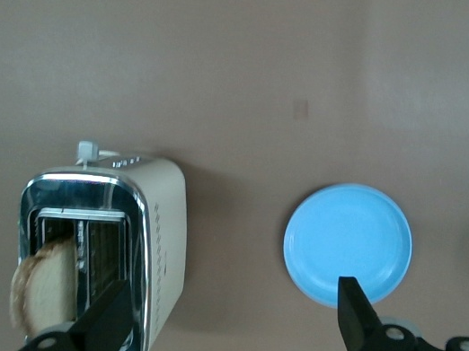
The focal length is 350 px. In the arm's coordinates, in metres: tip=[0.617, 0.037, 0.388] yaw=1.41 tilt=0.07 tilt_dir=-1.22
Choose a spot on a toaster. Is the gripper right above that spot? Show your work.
Toaster: at (119, 205)
Spot straight below the gripper: (269, 163)
Error right in the picture: about -0.158 m
Error up in the picture: about -0.017 m
Picture right, in the arm's axes = (cos(yaw), sin(yaw)) = (cos(1.41), sin(1.41)) = (0.160, 0.987)
Picture up, in the arm's axes = (-sin(yaw), cos(yaw)) = (-0.987, 0.160)
Move = error right * picture right + error up * picture up = -0.158 * (0.160, 0.987) + (-0.017) * (-0.987, 0.160) = (-0.009, -0.159) m
New position = tip + move = (0.617, 0.037) + (-0.009, -0.159) = (0.608, -0.122) m
Length of the move = sqrt((-0.009)^2 + (-0.159)^2) = 0.159 m
Lined up (within 0.02 m)? 0.159 >= 0.02, so no
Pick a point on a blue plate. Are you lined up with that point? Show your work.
Blue plate: at (348, 231)
Spot straight below the gripper: (269, 163)
Error right in the picture: about 0.124 m
Error up in the picture: about -0.110 m
Picture right, in the arm's axes = (cos(yaw), sin(yaw)) = (cos(1.41), sin(1.41)) = (0.160, 0.987)
Picture up, in the arm's axes = (-sin(yaw), cos(yaw)) = (-0.987, 0.160)
Move = error right * picture right + error up * picture up = 0.124 * (0.160, 0.987) + (-0.110) * (-0.987, 0.160) = (0.128, 0.105) m
New position = tip + move = (0.617, 0.037) + (0.128, 0.105) = (0.745, 0.142) m
Length of the move = sqrt(0.128^2 + 0.105^2) = 0.166 m
Lined up (within 0.02 m)? 0.166 >= 0.02, so no
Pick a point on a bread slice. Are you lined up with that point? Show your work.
Bread slice: at (44, 283)
Spot straight below the gripper: (269, 163)
Error right in the picture: about -0.238 m
Error up in the picture: about -0.096 m
Picture right, in the arm's axes = (cos(yaw), sin(yaw)) = (cos(1.41), sin(1.41)) = (0.160, 0.987)
Picture up, in the arm's axes = (-sin(yaw), cos(yaw)) = (-0.987, 0.160)
Move = error right * picture right + error up * picture up = -0.238 * (0.160, 0.987) + (-0.096) * (-0.987, 0.160) = (0.057, -0.250) m
New position = tip + move = (0.617, 0.037) + (0.057, -0.250) = (0.674, -0.213) m
Length of the move = sqrt(0.057^2 + (-0.250)^2) = 0.256 m
Lined up (within 0.02 m)? 0.256 >= 0.02, so no
